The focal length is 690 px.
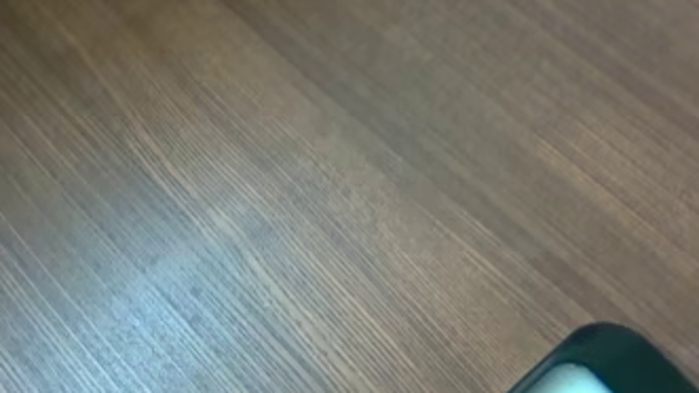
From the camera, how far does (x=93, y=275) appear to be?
32.5cm

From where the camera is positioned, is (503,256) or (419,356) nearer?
(419,356)

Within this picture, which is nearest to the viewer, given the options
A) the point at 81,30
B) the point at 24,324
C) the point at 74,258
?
the point at 24,324

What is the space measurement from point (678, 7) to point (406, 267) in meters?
0.282

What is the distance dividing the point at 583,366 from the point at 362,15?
244mm

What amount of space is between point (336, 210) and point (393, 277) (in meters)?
0.047

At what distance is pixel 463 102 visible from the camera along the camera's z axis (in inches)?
16.53

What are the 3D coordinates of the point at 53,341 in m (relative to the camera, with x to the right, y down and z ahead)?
(-0.139, 0.068, 0.306)

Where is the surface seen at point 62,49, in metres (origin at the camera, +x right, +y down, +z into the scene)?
(-0.170, -0.087, 0.392)

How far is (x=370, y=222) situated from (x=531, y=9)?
199 millimetres

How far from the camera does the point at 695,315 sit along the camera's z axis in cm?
37.2

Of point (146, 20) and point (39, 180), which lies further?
point (146, 20)

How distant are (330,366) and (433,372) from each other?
0.050 m

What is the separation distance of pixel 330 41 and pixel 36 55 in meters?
0.176

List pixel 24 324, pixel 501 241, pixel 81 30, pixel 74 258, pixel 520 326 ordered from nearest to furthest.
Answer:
pixel 24 324
pixel 74 258
pixel 520 326
pixel 501 241
pixel 81 30

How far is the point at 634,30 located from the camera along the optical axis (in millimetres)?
473

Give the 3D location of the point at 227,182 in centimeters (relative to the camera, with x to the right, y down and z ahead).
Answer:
(-6.6, -0.7, 36.4)

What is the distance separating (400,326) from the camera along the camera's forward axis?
0.340 meters

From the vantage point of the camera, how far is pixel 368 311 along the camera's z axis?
0.341 metres

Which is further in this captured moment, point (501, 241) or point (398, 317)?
point (501, 241)

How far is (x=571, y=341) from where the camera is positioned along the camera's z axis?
1.062 ft

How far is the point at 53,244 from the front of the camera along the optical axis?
330 mm

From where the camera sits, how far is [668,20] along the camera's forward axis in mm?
482
